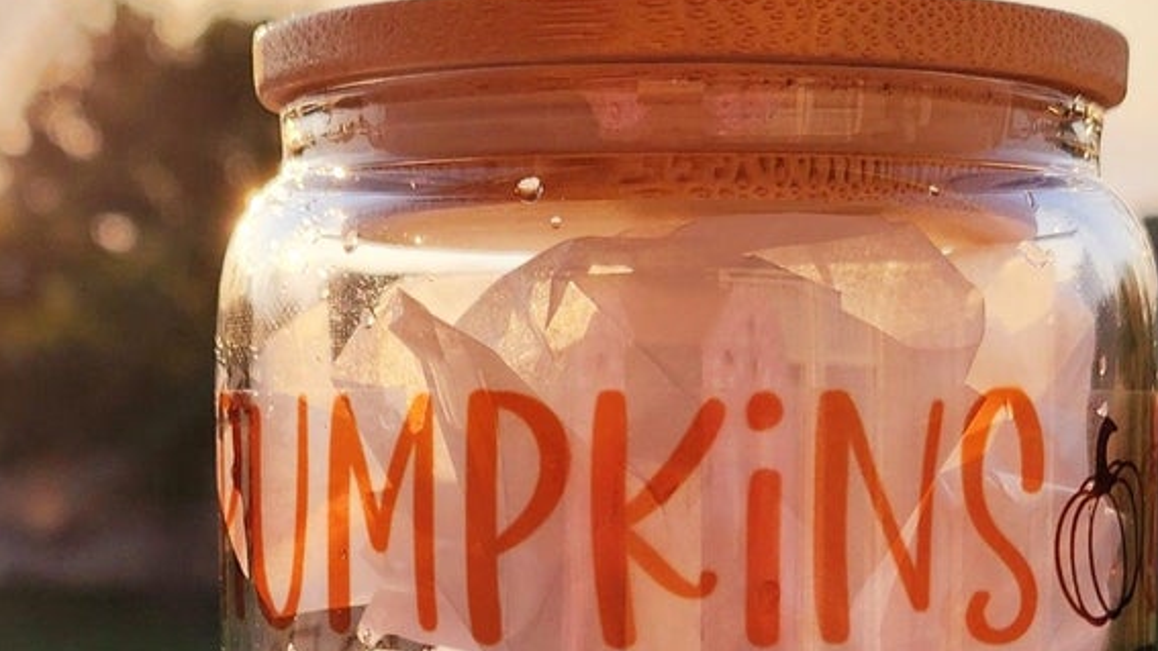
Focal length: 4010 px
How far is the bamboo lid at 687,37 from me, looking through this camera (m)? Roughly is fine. 0.31 metres
